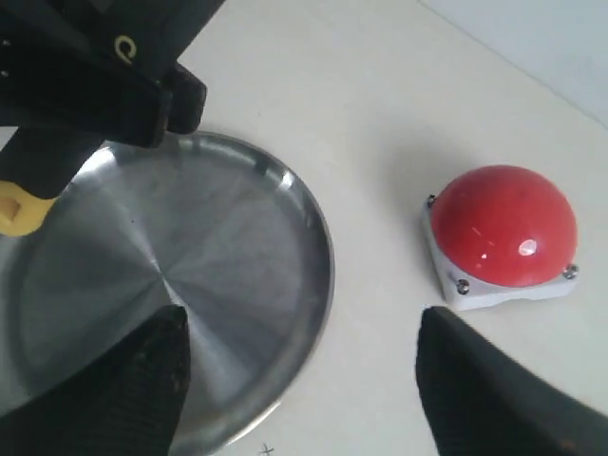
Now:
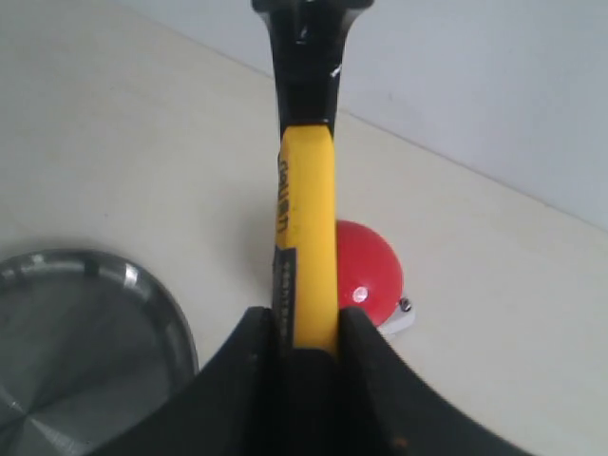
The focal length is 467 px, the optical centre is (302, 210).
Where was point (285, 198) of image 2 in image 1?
moved
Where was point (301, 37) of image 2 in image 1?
out of view
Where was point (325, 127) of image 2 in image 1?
moved
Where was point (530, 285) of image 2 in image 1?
out of view
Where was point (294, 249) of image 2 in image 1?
moved
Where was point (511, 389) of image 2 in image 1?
out of view
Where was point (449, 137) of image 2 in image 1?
out of view
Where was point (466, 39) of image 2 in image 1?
out of view
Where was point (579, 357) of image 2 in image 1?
out of view
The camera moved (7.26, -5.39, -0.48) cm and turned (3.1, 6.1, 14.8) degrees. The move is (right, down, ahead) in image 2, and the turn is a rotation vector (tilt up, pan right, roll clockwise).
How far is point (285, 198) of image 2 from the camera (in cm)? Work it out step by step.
Same point in image 1: it moved, so can't triangulate
Depth by eye ≈ 10.2 cm
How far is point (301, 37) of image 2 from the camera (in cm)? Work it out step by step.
Same point in image 1: out of view, so can't triangulate
Depth by eye ≈ 10.0 cm
